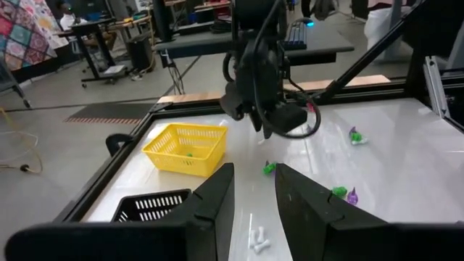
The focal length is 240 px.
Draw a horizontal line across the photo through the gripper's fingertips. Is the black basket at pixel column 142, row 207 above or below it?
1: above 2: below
2
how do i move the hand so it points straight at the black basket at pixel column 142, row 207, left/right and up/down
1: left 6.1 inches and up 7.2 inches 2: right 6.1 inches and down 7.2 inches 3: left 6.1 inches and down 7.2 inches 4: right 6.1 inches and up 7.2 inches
3
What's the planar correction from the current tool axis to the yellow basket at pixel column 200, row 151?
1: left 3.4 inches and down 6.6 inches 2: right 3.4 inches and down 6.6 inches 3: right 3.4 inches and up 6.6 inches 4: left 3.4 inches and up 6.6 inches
1
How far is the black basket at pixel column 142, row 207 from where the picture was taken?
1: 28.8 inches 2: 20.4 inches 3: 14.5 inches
3
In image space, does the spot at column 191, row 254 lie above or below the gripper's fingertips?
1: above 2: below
2
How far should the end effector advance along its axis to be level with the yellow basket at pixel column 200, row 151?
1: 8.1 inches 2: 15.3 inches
2
